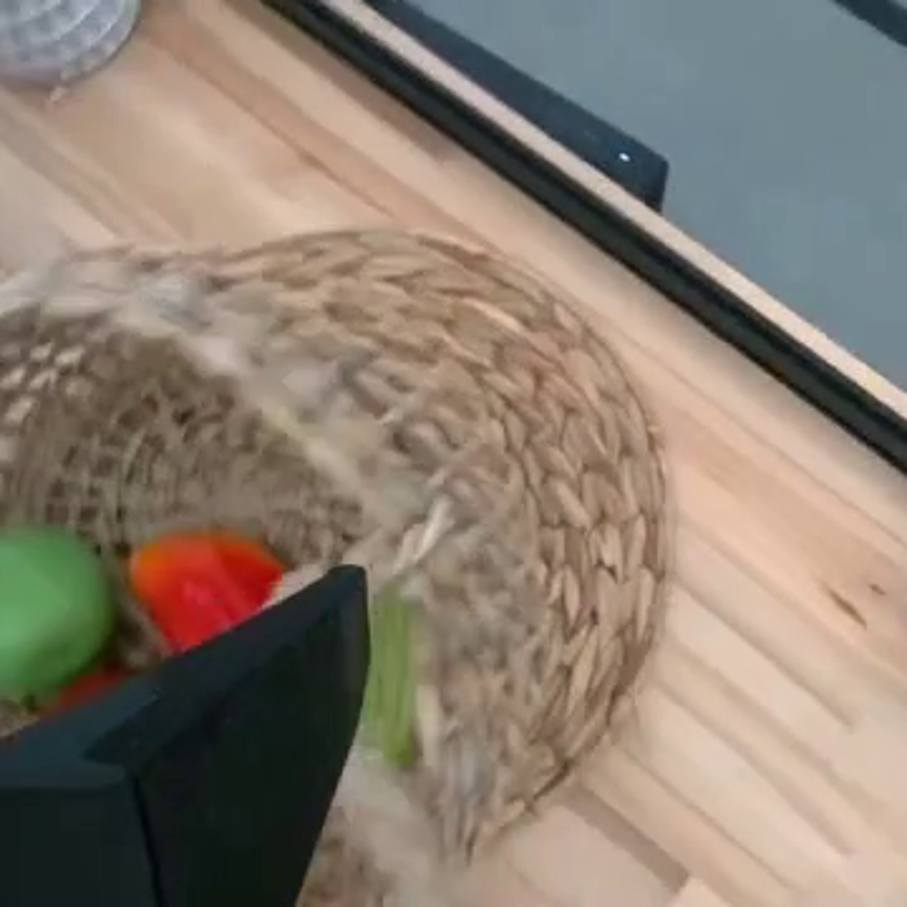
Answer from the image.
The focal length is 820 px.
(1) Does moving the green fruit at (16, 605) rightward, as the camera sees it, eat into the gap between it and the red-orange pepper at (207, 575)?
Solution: yes
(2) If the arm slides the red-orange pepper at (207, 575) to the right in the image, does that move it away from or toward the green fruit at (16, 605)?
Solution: away from
